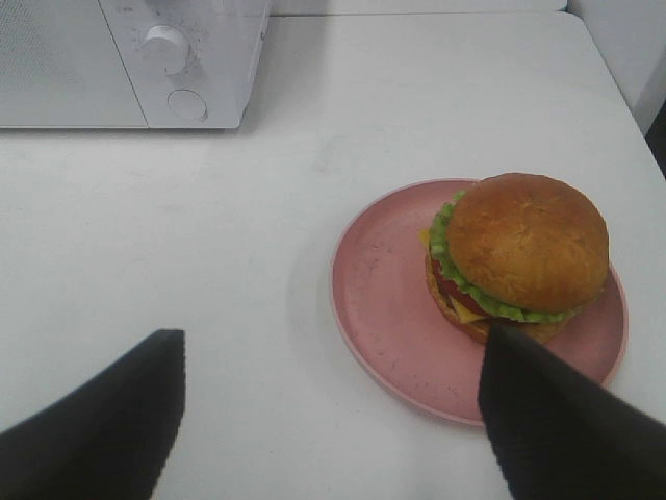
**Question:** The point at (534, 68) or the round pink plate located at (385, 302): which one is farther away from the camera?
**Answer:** point at (534, 68)

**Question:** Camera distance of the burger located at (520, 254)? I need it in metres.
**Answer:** 0.309

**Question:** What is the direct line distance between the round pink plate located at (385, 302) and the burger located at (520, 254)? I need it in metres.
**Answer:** 0.123

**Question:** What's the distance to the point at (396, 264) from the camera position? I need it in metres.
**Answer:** 0.421

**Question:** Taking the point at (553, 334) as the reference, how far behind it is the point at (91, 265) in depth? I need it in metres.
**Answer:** 0.094

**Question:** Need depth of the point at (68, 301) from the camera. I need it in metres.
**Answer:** 0.419

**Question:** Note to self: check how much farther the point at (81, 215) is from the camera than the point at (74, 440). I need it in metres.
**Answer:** 0.405

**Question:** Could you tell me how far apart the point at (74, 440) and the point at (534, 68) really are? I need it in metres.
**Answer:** 0.622

